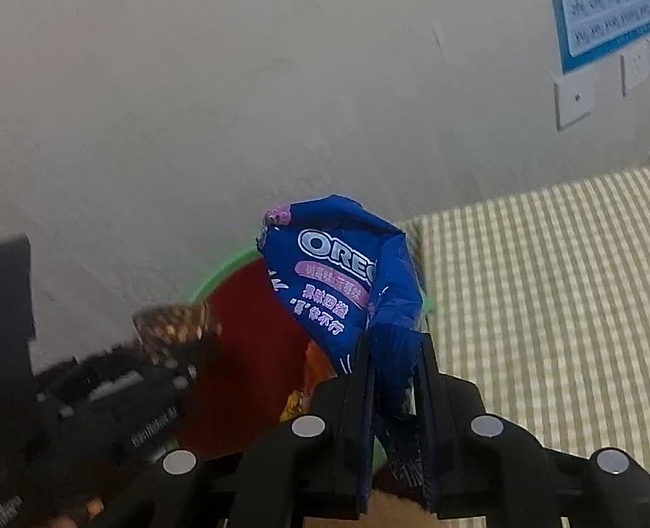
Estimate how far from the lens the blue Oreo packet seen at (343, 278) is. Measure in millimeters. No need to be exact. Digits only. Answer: 152
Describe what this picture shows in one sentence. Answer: Black gripper jaws hold a crumpled blue Oreo packet near a red container with a green rim, beside a checked cloth and a plain pale wall.
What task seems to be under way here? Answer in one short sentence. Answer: The gripper seems to be putting an empty snack packet into a bin.
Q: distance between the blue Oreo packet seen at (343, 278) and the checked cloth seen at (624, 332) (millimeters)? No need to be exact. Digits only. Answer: 211
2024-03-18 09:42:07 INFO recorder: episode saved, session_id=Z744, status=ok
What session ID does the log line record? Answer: Session ID Z744
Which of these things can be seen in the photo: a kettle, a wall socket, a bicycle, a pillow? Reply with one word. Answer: Socket
